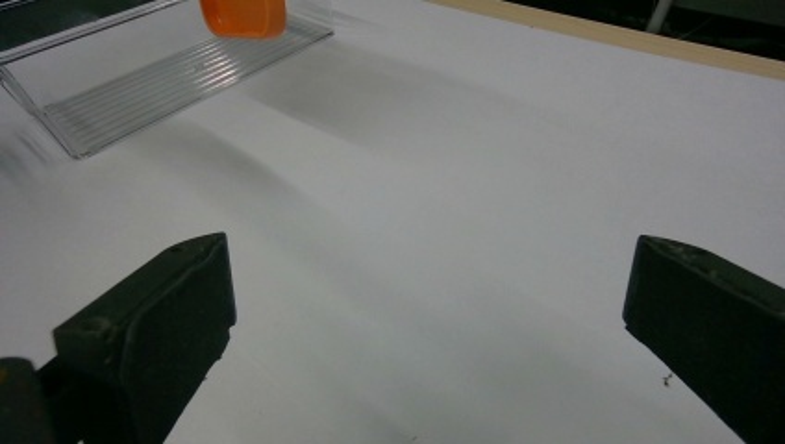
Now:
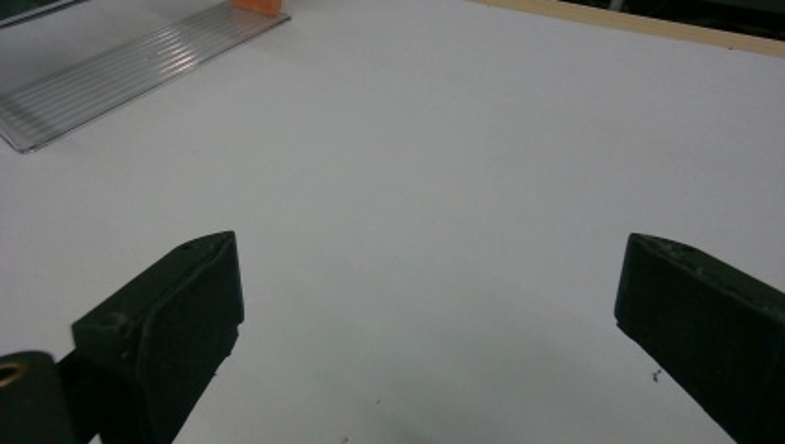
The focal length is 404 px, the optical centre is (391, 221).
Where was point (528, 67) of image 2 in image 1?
[569, 91]
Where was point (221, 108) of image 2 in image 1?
[263, 121]
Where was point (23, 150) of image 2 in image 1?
[77, 156]
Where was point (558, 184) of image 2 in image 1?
[600, 213]
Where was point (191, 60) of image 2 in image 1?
[235, 73]
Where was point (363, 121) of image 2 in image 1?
[402, 140]
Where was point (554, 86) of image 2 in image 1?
[596, 111]
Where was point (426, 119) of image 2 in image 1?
[465, 140]
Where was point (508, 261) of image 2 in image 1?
[548, 292]
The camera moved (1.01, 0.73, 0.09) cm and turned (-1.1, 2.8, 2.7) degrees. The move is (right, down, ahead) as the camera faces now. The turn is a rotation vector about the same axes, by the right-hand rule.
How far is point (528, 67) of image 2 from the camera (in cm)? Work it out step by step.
Same point in image 1: (569, 91)
Lens distortion: small
With the camera's turn undone = (569, 91) rotated by (1.1, -2.8, -2.7) degrees = (541, 77)
Disparity in x = 541 - 528 = 13 px
Pixels from centre = 541 - 391 = 150 px
Depth = (focal length × move right - pixels from centre × move ahead) / disparity = (404 × 1.01 - 150 × 0.09) / 13 = (408.04 - 13.5) / 13 = 394.54 / 13 = 30.3 cm
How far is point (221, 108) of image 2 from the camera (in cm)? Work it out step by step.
Same point in image 1: (263, 121)
Lens distortion: small
With the camera's turn undone = (263, 121) rotated by (1.1, -2.8, -2.7) degrees = (235, 118)
Disparity in x = 235 - 221 = 14 px
Pixels from centre = 235 - 391 = -156 px
Depth = (focal length × move right - pixels from centre × move ahead) / disparity = (404 × 1.01 - (-156) × 0.09) / 14 = (408.04 - (-14.04)) / 14 = 422.08 / 14 = 30.1 cm
